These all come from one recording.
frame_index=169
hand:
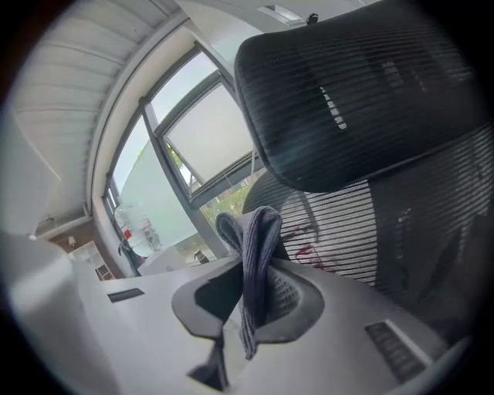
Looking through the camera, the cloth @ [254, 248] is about 3.5 inches away.
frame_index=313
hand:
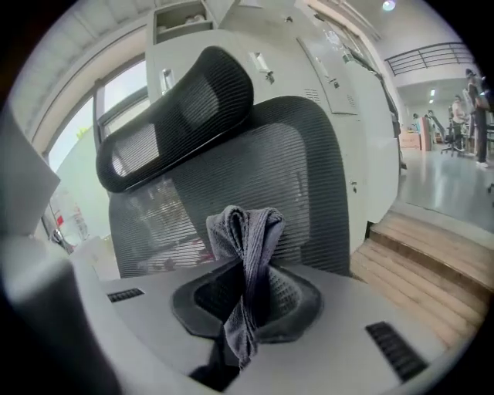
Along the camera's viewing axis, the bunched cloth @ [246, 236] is 3.5 inches out.
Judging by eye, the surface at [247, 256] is 3.4 inches from the camera.
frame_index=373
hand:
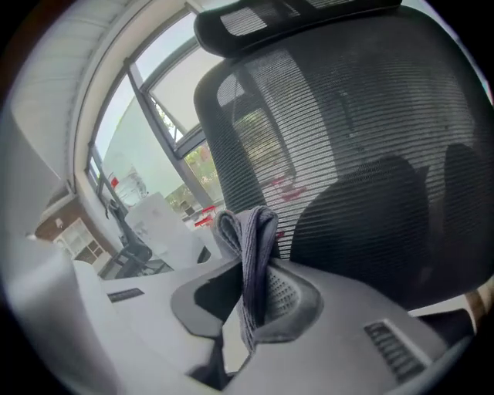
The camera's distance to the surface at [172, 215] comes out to 35.8 inches.
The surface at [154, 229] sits 29.1 inches from the camera.
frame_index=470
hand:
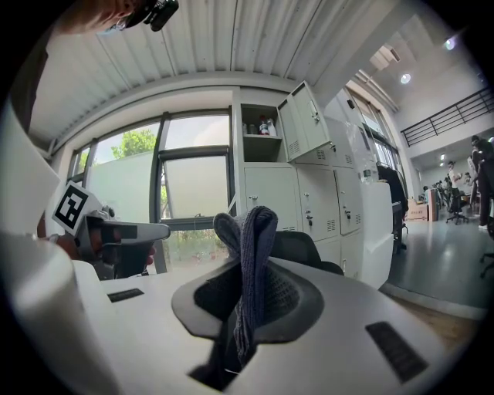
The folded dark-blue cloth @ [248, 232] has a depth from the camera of 3.5 inches.
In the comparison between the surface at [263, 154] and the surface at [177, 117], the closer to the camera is the surface at [263, 154].
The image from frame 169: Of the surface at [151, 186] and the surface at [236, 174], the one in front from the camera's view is the surface at [236, 174].
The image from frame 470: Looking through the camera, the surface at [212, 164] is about 55.7 inches away.
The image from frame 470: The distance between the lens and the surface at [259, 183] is 23.3 inches.
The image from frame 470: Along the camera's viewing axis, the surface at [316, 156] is 26.6 inches out.
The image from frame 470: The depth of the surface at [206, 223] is 47.8 inches.
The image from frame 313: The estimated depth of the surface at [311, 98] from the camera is 12.9 inches.
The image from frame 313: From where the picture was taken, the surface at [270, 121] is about 6.3 inches away.
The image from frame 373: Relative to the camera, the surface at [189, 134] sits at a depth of 35.2 inches.
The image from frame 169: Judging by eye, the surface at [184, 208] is 41.5 inches from the camera.
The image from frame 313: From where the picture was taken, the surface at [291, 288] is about 2.4 inches away.
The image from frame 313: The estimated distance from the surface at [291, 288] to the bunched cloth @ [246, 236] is 1.9 inches.
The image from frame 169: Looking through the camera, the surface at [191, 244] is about 52.0 inches away.
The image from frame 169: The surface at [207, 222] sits 44.9 inches from the camera.
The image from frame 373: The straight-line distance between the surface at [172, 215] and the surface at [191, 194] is 17.6 inches.
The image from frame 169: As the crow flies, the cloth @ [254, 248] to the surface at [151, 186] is 66.9 inches.
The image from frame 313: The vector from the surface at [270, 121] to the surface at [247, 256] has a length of 7.2 inches.
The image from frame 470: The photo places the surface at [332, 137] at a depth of 29.0 inches.
